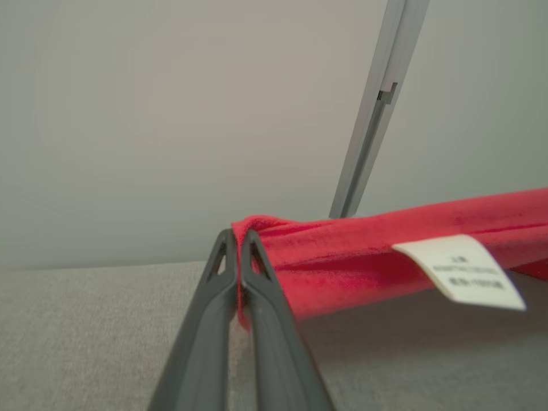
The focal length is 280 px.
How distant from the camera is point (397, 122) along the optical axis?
0.468 meters

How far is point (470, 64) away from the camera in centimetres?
44.2

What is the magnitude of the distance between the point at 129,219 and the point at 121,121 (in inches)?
6.18

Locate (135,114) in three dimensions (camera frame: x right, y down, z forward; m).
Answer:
(-0.180, -0.119, 0.345)

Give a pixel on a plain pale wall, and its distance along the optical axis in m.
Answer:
(79, 113), 0.325 m

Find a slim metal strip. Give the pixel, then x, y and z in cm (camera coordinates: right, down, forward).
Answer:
[370,119], at (14.7, -13.3, 44.9)

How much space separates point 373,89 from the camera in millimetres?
424

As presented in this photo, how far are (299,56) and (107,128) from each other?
0.888 ft

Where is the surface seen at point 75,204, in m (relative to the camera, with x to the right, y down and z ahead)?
(-0.295, -0.001, 0.387)

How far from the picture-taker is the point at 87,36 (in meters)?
0.285

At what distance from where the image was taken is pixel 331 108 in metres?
0.419

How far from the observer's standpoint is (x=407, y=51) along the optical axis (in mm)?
409

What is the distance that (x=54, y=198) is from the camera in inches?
14.71

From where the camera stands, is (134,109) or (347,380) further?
(134,109)

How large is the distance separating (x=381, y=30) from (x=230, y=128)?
0.240 m

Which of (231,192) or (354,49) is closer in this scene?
(354,49)

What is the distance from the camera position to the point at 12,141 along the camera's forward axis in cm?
31.8

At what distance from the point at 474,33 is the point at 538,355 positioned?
41.9 centimetres

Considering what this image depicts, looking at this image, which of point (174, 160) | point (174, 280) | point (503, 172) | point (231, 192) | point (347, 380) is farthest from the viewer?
point (503, 172)
